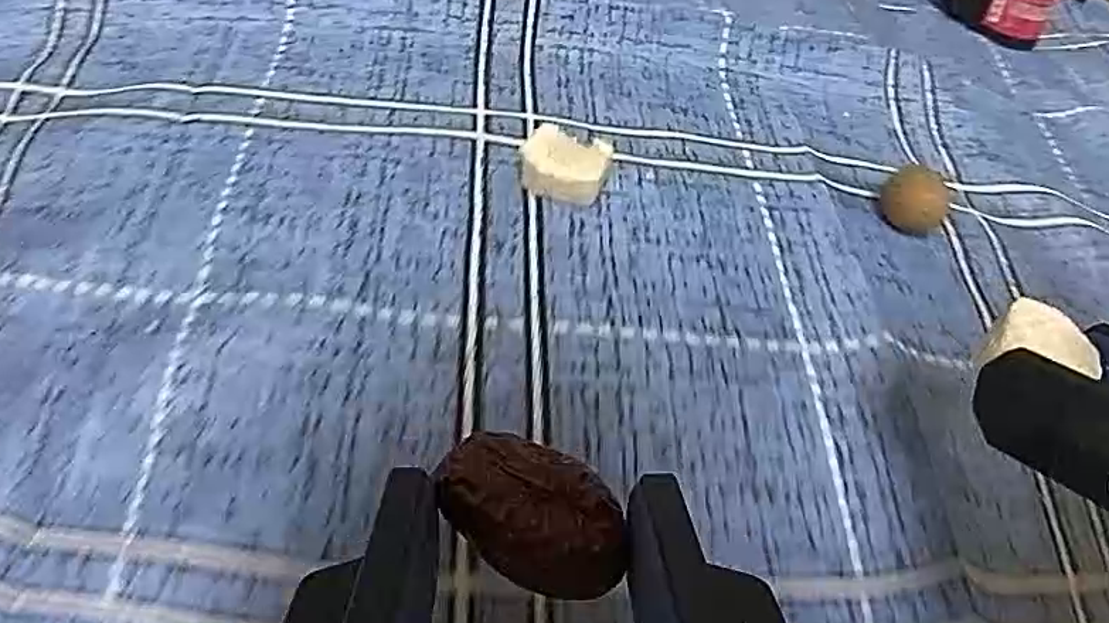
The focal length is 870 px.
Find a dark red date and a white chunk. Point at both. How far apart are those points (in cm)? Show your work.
Dark red date: at (531, 531), depth ≈ 11.4 cm
White chunk: at (567, 167), depth ≈ 23.9 cm
Gap across the image ≈ 6.6 cm
Depth gap = 23.9 - 11.4 = 12.5 cm
Straight-line distance = sqrt(gap across the image^2 + depth gap^2) = sqrt(6.6^2 + 12.5^2) = 14.1 cm
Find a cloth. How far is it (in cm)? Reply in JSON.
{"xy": [227, 266], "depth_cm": 21.3}
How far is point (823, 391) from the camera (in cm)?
21.0
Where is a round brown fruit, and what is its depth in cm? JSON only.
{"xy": [917, 198], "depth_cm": 24.9}
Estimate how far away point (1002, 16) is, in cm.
36.8
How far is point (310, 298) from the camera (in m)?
0.209
